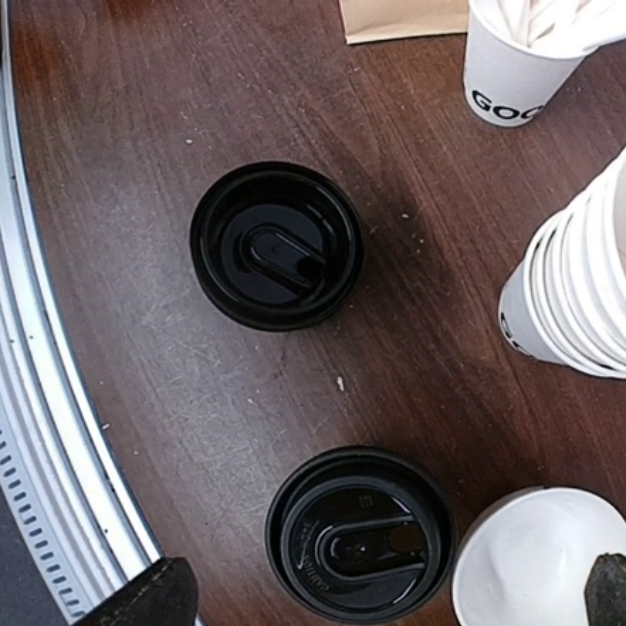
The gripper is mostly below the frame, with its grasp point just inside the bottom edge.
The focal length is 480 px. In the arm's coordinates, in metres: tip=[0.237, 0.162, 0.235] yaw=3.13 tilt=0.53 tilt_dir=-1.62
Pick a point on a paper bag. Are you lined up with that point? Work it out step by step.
Paper bag: at (371, 20)
Spot straight below the gripper: (384, 494)
Error right in the image ~ -0.004 m
Error up in the image ~ 0.334 m
Image right, in the arm's axes = (cos(yaw), sin(yaw)) = (cos(3.13), sin(3.13)) = (-1.000, 0.012)
Image up, in the arm's axes = (-sin(yaw), cos(yaw)) = (-0.012, -1.000)
Move = error right * image right + error up * image up = -0.004 * (-1.000, 0.012) + 0.334 * (-0.012, -1.000) = (0.000, -0.334) m
Target = tip + move = (0.237, 0.162) + (0.000, -0.334) = (0.237, -0.172) m
Distance to move = sqrt(0.000**2 + (-0.334)**2) = 0.334 m
Lined up (within 0.02 m)? 0.334 >= 0.02, so no
